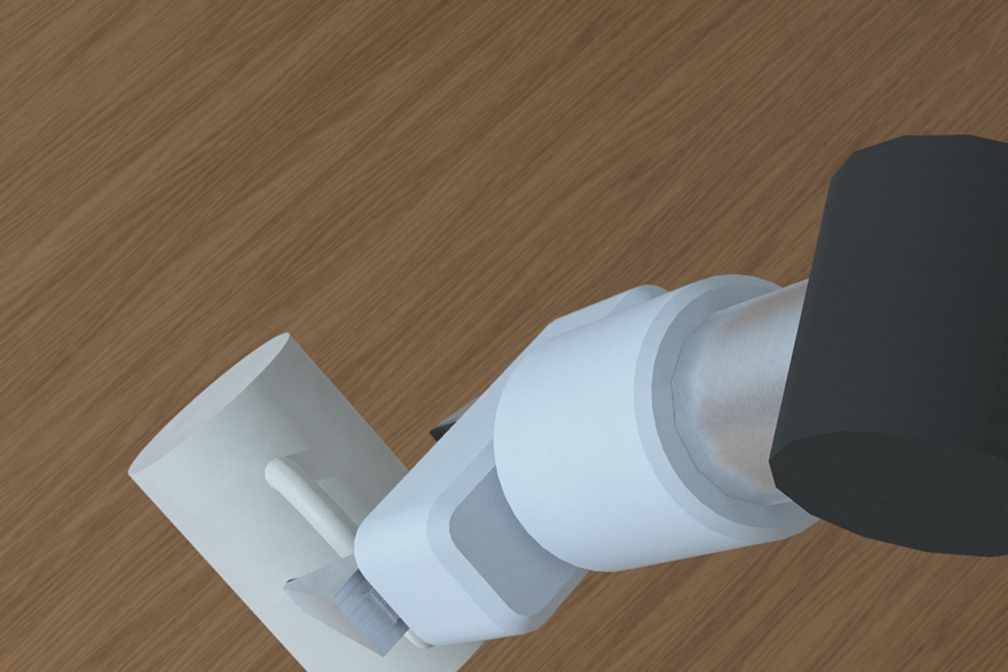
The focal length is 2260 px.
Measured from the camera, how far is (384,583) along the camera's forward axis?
23.81 inches

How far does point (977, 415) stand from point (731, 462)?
86mm

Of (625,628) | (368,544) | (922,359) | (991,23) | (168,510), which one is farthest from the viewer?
(991,23)

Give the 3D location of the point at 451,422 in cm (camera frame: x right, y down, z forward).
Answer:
(-1.7, 2.8, 72.1)

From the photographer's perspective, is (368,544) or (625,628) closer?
(368,544)

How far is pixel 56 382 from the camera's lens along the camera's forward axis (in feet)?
5.77

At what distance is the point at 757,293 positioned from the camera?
0.54 meters

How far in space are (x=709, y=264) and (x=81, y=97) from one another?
535 mm

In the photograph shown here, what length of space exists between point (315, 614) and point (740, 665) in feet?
3.36

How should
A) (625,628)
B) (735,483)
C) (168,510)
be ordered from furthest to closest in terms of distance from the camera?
(625,628) → (168,510) → (735,483)

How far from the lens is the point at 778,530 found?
530mm

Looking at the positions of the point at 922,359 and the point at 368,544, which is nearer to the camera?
the point at 922,359

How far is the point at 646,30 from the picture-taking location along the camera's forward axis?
1.88 metres

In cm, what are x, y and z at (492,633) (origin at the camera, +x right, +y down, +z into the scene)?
(-0.3, 7.7, 58.5)

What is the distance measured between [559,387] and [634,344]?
1.29 inches

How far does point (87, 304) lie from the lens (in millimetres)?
1785

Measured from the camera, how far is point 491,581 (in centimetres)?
57.4

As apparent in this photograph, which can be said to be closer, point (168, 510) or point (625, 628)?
point (168, 510)

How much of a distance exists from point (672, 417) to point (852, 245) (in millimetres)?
77

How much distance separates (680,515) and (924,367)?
4.00 inches

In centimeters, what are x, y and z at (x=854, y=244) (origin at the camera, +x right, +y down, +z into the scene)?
(7.2, -1.9, 46.2)

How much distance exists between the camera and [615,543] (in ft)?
1.82

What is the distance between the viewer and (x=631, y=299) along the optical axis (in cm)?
61.5
